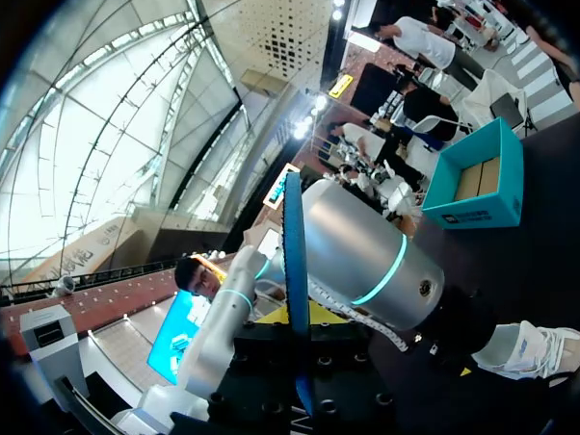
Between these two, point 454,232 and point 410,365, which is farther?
point 454,232

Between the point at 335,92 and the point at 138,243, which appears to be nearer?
the point at 138,243

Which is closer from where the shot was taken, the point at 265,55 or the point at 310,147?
the point at 265,55

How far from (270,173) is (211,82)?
13.117 ft

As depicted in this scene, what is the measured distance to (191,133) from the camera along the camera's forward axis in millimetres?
4485

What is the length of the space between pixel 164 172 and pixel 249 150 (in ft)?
9.270

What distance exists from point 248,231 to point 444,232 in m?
7.282

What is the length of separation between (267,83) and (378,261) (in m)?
6.397

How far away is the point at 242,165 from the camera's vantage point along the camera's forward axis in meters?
6.283

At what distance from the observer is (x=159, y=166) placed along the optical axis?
408.2 centimetres

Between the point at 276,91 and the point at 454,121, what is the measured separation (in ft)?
17.047

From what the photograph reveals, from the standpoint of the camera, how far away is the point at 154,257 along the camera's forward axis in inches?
178.37

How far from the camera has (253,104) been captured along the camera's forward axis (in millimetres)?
5559

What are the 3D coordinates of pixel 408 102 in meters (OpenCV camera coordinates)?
(1.173, -1.202, 1.569)

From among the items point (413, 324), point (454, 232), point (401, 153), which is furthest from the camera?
point (401, 153)

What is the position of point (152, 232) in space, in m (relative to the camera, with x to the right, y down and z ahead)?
(-3.588, 0.335, 4.406)

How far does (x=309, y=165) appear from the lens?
23.596ft

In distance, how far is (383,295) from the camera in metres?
0.169

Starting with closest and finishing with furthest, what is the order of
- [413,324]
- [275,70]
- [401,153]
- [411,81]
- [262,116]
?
[413,324] < [411,81] < [401,153] < [275,70] < [262,116]

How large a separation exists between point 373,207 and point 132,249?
525.4 cm

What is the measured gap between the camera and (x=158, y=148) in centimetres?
379.8

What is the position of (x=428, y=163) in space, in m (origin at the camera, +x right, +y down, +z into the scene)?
(2.170, -0.902, 2.597)

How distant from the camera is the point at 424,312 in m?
0.160
